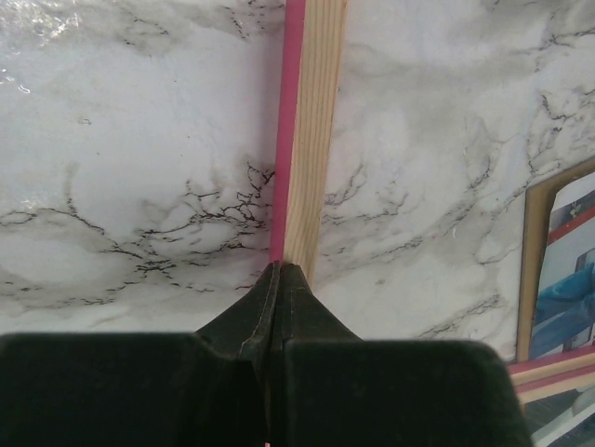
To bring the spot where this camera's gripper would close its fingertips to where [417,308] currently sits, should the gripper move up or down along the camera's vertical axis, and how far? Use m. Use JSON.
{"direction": "down", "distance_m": 0.030}

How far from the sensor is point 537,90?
0.184 m

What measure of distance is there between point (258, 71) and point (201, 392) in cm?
12.0

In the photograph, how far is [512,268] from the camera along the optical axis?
239 mm

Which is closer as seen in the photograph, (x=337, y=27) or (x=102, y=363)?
(x=102, y=363)

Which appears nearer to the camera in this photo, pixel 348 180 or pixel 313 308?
pixel 313 308

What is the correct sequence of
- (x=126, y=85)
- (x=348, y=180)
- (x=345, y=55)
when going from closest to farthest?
(x=126, y=85) → (x=345, y=55) → (x=348, y=180)

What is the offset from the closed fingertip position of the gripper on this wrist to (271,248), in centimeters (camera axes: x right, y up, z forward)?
(-0.6, 1.0, 1.6)

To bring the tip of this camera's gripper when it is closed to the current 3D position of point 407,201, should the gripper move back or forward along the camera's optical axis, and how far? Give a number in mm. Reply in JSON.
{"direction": "forward", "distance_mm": 34}

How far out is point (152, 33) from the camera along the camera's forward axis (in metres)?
0.117

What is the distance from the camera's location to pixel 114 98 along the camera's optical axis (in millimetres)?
120

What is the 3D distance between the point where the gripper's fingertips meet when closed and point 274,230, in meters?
0.021

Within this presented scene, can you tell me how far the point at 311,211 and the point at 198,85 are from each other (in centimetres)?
6.4

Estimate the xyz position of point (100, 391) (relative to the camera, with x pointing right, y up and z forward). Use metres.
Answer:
(-0.017, -0.014, 0.031)

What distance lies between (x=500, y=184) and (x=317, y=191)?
119 mm

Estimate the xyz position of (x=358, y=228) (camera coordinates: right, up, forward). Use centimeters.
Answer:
(2.9, 0.0, 17.9)

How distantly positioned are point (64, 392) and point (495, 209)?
8.85 inches

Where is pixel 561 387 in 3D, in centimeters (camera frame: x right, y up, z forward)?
(22.1, -13.4, 30.3)

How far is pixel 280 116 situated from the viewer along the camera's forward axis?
5.59 inches

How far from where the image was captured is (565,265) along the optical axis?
0.821ft

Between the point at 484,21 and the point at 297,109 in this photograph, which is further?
the point at 484,21

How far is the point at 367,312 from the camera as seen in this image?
0.678ft

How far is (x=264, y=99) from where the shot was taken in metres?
0.138

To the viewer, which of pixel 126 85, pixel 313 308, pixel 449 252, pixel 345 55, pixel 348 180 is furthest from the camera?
pixel 449 252

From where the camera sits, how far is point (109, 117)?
0.401 feet

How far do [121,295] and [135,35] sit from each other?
0.322ft

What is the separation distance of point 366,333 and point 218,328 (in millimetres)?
149
